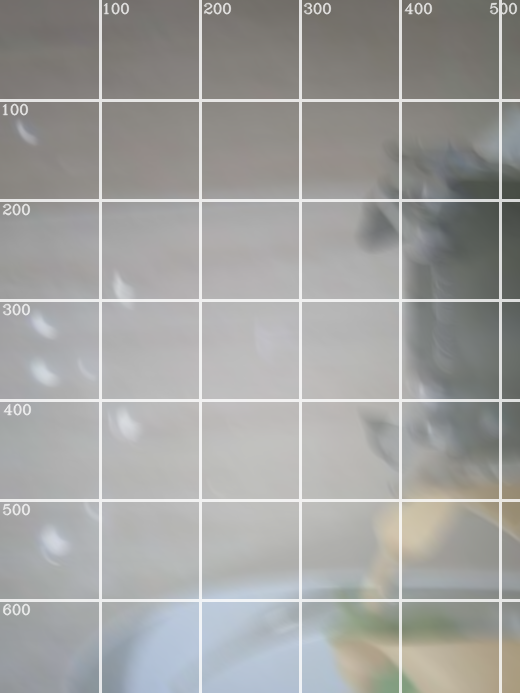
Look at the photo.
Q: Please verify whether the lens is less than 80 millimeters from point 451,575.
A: No.
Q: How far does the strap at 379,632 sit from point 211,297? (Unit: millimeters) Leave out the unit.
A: 421
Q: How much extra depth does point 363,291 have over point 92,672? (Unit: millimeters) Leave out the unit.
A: 258
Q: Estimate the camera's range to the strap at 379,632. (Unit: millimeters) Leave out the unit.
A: 133
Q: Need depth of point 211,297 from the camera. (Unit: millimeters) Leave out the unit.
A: 503
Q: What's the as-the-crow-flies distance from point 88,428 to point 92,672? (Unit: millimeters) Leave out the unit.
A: 303
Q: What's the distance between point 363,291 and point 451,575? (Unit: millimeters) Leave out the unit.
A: 397
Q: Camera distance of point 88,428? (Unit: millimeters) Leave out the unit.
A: 502
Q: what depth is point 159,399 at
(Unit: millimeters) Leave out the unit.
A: 500
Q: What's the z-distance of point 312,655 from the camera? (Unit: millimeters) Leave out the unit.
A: 160
